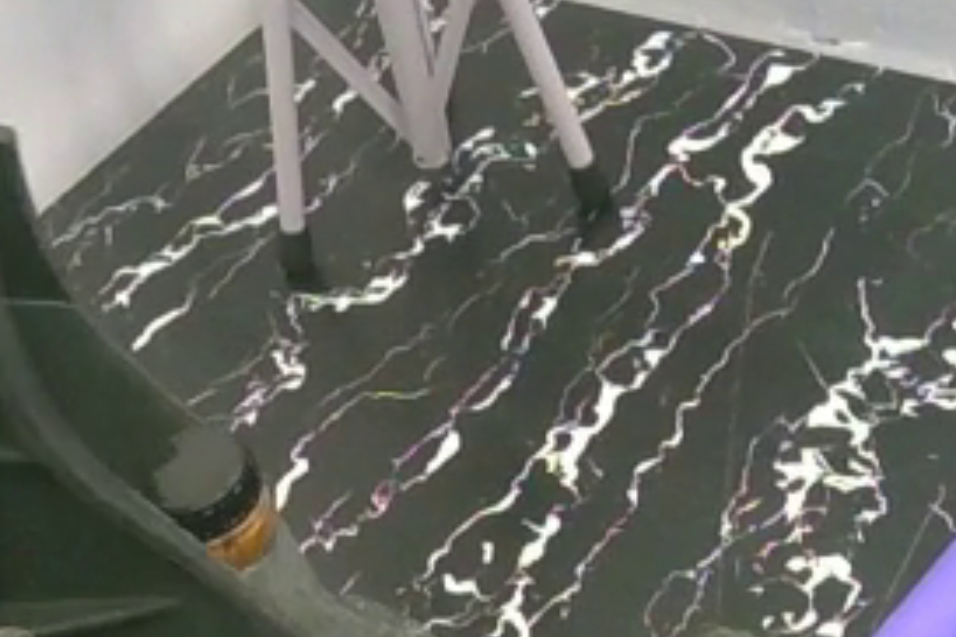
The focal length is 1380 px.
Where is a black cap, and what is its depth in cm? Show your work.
Position in the image: (208, 488)
Endpoints: (172, 448), (244, 520)
Size in the image = sqrt((244 - 172)^2 + (520 - 448)^2) = 102 px
Real size ≈ 2.6 cm
Distance = focal length * real size / size in the image = 1380 * 2.6 / 102 = 35.2 cm
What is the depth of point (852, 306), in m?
0.642
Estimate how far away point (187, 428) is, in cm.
35.3
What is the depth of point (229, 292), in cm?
75.4
